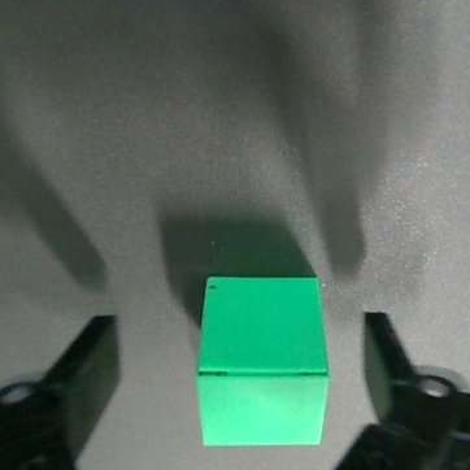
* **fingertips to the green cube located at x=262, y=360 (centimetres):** 4
